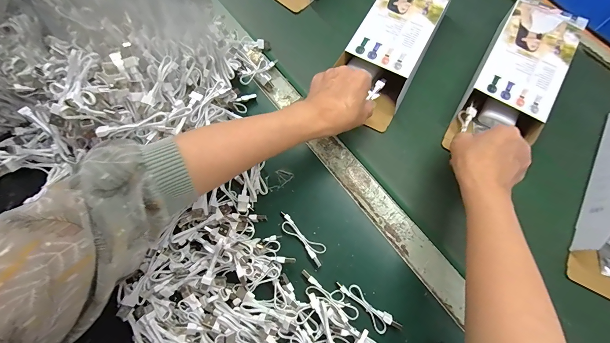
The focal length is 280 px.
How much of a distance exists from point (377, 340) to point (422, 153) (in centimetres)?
25.0

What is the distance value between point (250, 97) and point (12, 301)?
1.053 feet

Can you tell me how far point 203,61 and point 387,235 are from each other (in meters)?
0.327

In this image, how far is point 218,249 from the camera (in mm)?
306

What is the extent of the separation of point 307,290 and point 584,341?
469 mm

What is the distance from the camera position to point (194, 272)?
32.4cm

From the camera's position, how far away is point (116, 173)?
224 mm

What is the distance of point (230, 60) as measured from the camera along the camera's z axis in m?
0.410

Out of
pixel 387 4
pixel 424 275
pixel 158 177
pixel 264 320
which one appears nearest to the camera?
pixel 158 177

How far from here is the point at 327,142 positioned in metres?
0.407

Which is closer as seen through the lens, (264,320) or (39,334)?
(39,334)

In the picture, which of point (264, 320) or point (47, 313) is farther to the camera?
point (264, 320)

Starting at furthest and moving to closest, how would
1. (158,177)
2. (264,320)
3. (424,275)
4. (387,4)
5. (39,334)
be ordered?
1. (387,4)
2. (424,275)
3. (264,320)
4. (158,177)
5. (39,334)

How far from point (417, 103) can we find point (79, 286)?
0.444 meters

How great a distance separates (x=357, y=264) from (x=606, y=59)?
1.643ft

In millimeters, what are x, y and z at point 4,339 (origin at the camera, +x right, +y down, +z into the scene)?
(-164, 92, 152)

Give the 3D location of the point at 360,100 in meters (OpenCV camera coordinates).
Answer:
(0.063, -0.082, 0.319)

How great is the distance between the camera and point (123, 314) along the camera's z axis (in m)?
0.306

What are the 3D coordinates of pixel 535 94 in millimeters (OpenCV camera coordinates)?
(300, -101, 364)

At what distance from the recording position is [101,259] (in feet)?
0.682

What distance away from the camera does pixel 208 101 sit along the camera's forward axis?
344 millimetres

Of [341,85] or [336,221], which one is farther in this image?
[336,221]

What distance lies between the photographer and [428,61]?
1.475 feet
